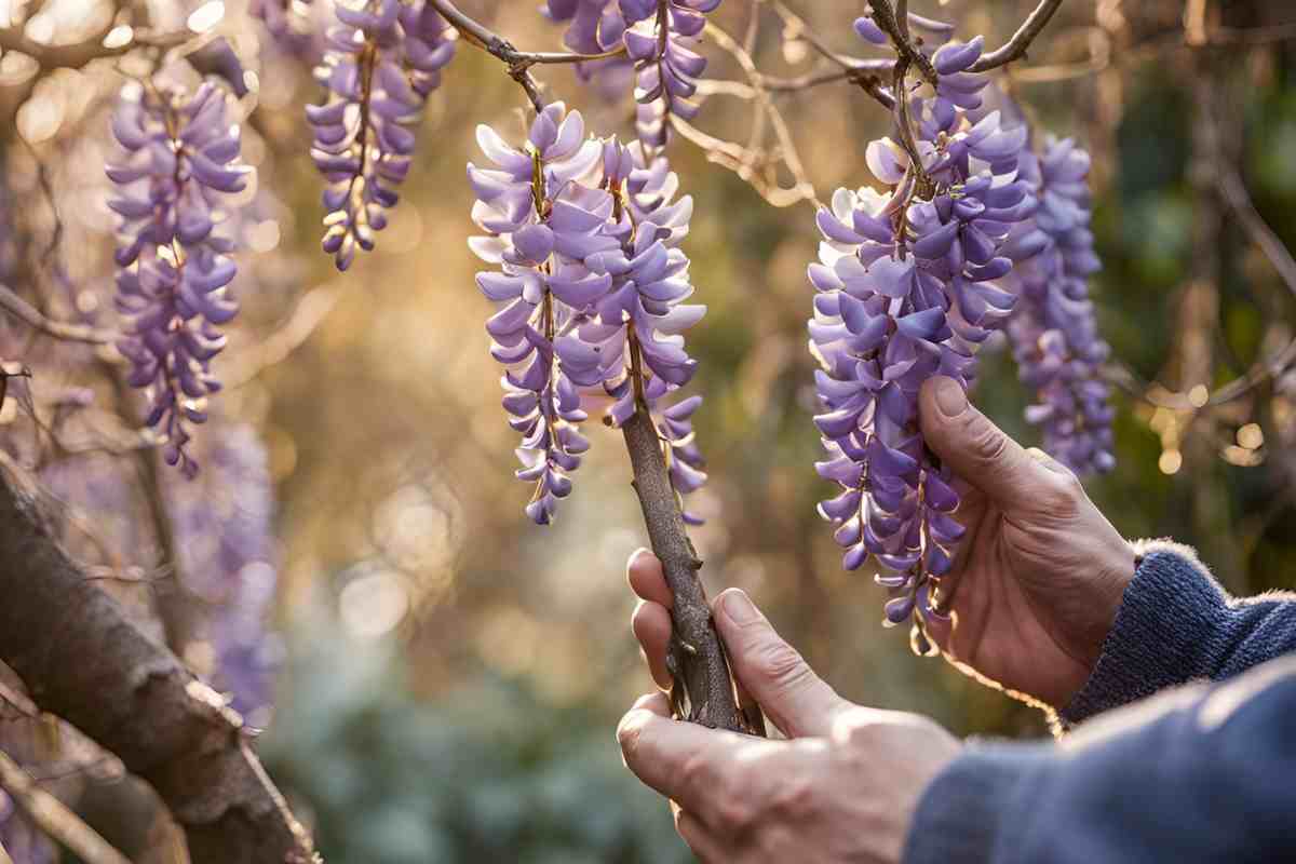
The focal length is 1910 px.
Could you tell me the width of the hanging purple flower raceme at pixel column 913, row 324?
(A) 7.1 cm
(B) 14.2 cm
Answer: A
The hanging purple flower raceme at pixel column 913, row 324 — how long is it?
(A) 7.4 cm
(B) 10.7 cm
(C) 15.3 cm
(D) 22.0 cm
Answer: D
